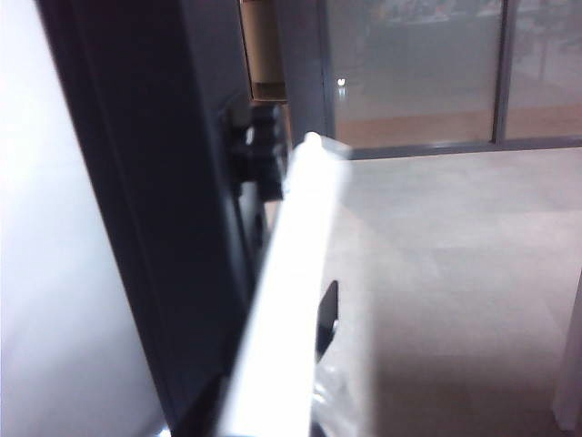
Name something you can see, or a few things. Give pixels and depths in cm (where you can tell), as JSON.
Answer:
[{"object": "long white marker pen", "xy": [293, 282]}, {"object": "black knob", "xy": [259, 150], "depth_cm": 9.1}]

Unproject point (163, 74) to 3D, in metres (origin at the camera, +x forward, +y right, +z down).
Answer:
(0.082, -0.026, -0.028)

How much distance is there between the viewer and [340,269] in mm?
1755

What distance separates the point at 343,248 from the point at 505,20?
1772 millimetres

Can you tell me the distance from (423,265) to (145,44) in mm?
1750

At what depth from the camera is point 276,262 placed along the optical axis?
0.112 metres

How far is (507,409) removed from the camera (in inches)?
43.44

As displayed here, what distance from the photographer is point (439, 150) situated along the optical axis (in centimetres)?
286.0

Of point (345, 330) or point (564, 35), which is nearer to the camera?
point (345, 330)

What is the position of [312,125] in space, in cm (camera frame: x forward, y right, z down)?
(287.6, 11.3, -64.0)

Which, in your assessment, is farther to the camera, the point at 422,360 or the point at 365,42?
the point at 365,42

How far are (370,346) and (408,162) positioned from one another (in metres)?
1.742

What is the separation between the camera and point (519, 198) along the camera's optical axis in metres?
2.170

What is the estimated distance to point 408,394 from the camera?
117.5cm

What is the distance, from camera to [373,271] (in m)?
1.720

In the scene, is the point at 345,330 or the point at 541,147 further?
the point at 541,147

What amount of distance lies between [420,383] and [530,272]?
2.384ft

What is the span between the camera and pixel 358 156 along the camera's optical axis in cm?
296.0
